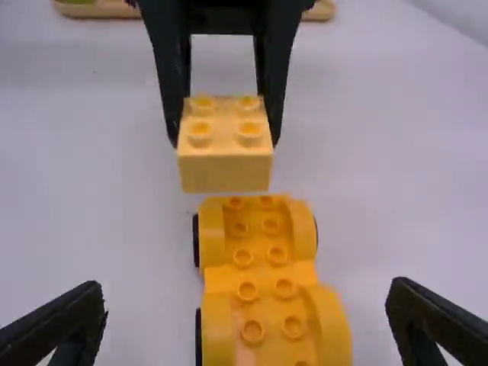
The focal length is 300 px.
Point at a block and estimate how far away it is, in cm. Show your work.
Location: (224, 150)
Edge pixels: (178, 144), (271, 144)
Span in the image = 271 - 178 = 93 px
Physical span ≈ 3.2 cm
Distance = focal length × physical span / span in the image = 300 × 3.2 / 93 = 10.3 cm
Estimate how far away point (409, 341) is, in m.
0.083
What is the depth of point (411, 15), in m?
0.493
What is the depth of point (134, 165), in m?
0.203
